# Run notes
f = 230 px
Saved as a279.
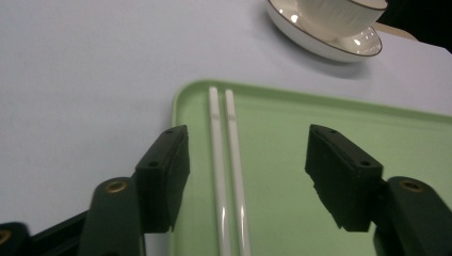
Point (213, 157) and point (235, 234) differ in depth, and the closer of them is point (235, 234).
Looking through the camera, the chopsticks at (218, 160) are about 15.9 cm away.
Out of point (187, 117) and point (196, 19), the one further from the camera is point (196, 19).
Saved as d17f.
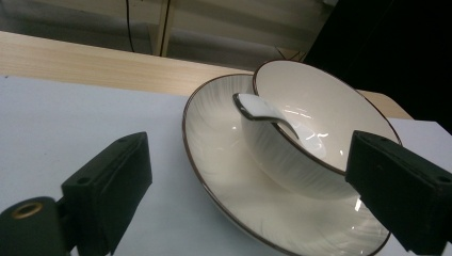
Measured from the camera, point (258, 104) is 11.2 cm away.
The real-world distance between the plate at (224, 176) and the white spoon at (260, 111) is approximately 8.4 cm.
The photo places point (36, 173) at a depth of 13.8 cm.
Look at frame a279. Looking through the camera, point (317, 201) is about 16.6 cm away.
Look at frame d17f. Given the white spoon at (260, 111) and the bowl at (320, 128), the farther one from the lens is the bowl.
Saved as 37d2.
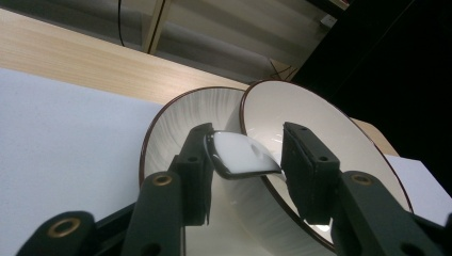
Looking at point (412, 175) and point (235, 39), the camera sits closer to point (412, 175).
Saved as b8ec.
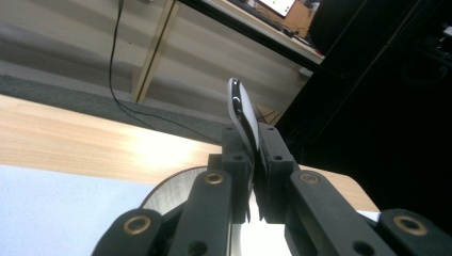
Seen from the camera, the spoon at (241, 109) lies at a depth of 8.5 cm.
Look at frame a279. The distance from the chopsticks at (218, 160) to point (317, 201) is 7.8 cm.
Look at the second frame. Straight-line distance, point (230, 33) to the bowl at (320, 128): 138.9 cm.
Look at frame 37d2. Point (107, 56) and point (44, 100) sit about 10.4 cm from each other.
